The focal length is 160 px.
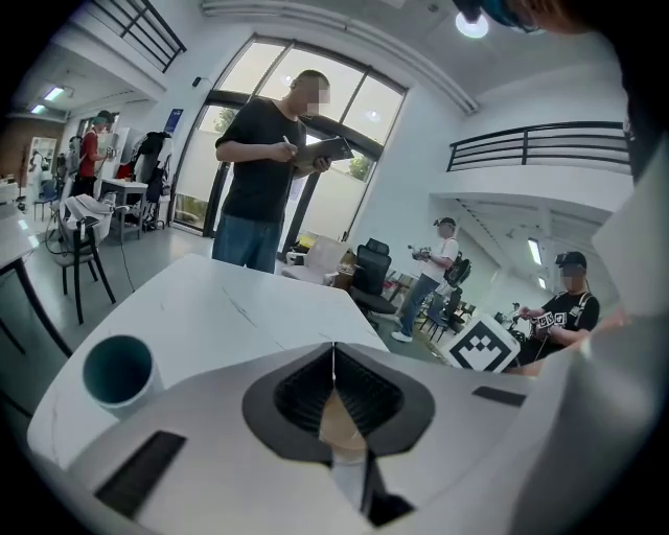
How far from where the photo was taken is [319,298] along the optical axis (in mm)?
598

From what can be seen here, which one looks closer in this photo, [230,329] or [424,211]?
[230,329]

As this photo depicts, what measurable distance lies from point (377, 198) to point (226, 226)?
2544 mm

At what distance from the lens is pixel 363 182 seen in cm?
277.7

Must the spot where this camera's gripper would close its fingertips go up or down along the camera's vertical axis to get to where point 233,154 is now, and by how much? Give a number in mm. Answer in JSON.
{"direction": "up", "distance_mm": 561}

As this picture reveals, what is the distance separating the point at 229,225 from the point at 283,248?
7.246 feet

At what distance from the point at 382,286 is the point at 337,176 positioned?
2.12 meters

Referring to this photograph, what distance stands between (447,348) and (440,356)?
2921 mm

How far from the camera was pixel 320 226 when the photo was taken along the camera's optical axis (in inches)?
114.88

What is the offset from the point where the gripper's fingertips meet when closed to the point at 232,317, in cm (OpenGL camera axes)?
(-25.1, -7.1, -22.4)

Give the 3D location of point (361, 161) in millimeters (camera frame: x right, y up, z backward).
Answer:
(534, 1985, -2644)

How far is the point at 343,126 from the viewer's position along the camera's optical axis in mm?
2289

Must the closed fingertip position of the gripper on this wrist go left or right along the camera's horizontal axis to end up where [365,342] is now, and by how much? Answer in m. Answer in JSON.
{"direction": "right", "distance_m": 0.089}

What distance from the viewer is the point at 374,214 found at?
8.884ft

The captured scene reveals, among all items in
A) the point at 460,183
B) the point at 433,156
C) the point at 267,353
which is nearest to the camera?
the point at 267,353

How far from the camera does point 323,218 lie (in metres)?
2.88

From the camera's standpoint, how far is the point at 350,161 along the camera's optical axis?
261.6cm

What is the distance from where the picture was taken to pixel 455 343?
0.480ft

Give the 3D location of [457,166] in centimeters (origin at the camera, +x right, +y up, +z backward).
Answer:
(248.3, 199.0, -235.1)

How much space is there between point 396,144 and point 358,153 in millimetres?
739

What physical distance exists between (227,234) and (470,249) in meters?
5.07

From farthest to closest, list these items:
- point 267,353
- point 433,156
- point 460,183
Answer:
point 433,156
point 460,183
point 267,353

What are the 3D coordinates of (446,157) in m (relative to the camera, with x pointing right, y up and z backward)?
(2.404, 2.302, -2.503)

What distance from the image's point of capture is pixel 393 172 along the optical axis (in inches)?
99.10

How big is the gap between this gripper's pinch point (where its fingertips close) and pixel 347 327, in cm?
40.3

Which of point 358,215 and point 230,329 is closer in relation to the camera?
point 230,329
